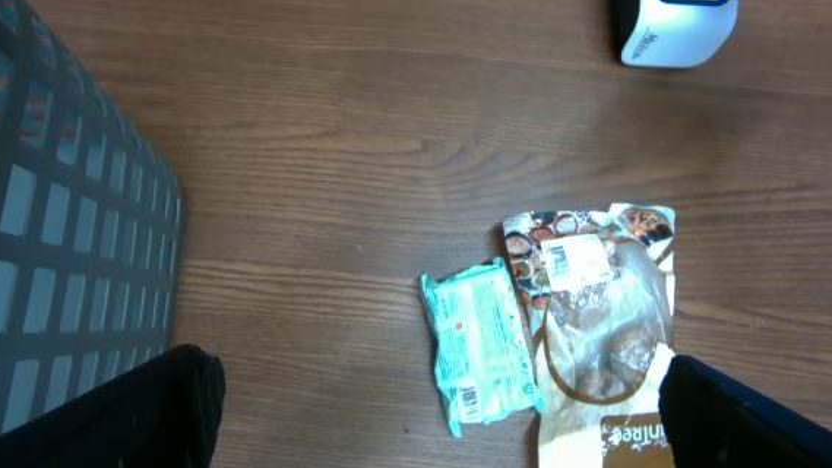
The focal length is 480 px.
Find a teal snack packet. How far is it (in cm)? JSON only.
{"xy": [484, 378], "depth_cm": 36.0}
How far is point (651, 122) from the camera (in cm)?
44.9
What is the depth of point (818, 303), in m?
0.42
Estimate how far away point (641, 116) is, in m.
0.45
